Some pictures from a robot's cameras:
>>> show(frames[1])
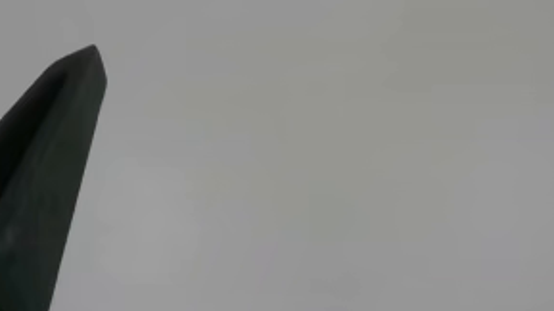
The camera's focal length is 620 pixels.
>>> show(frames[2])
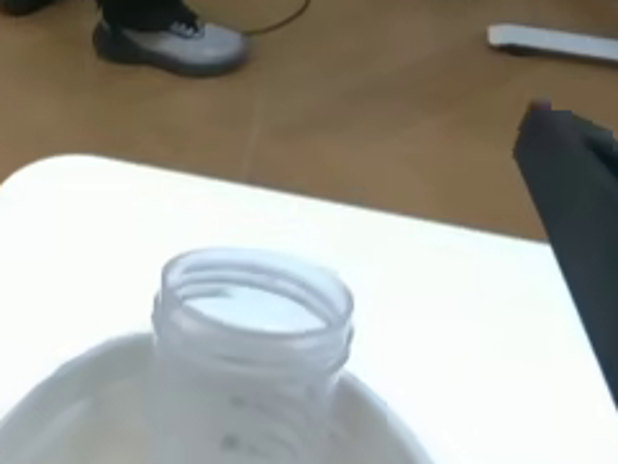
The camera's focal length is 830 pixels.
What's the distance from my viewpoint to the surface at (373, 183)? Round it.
That's 133 centimeters.
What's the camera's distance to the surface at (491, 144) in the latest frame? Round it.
Around 143 centimeters.
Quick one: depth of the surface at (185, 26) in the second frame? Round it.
That's 142 centimeters.
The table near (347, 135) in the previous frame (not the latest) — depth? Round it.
It's about 30 centimeters away.
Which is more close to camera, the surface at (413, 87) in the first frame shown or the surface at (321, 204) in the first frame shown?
Looks like the surface at (321, 204) in the first frame shown.
